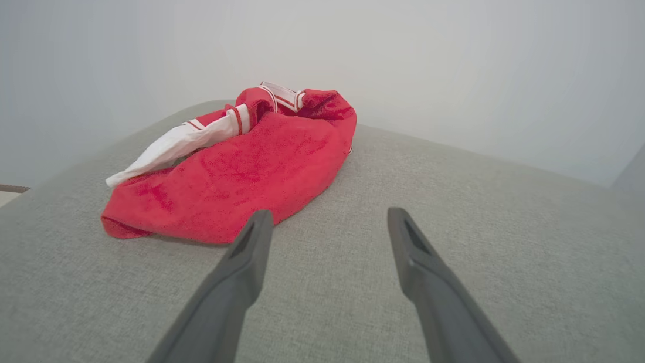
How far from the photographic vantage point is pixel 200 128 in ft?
0.872

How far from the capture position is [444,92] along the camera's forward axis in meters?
0.636

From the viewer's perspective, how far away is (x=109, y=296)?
0.225 meters

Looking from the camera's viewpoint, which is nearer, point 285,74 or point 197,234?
point 197,234

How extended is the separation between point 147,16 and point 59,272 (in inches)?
24.64

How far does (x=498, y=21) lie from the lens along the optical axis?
0.542 metres

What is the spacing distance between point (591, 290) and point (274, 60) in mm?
665

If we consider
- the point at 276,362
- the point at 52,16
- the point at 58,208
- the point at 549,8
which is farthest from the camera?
the point at 52,16

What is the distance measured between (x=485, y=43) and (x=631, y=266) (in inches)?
18.83

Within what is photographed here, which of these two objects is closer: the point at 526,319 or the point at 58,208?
the point at 526,319

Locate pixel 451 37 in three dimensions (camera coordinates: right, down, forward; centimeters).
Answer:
(26.9, -30.1, 57.3)

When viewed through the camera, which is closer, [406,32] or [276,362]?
[276,362]

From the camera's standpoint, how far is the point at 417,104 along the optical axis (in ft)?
2.173

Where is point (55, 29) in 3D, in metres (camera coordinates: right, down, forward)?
(-0.646, -0.367, 0.670)

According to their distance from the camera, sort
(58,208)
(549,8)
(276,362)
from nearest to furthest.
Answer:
1. (276,362)
2. (58,208)
3. (549,8)

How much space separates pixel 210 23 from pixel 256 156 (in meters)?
0.504

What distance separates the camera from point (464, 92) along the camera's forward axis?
0.628 metres

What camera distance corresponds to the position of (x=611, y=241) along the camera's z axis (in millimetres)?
298

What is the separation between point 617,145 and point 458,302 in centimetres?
86.1

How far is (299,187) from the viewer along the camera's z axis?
289mm

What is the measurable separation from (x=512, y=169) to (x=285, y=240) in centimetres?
34.2

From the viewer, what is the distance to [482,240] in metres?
0.281

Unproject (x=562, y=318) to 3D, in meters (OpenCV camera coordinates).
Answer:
(0.195, 0.112, 0.225)
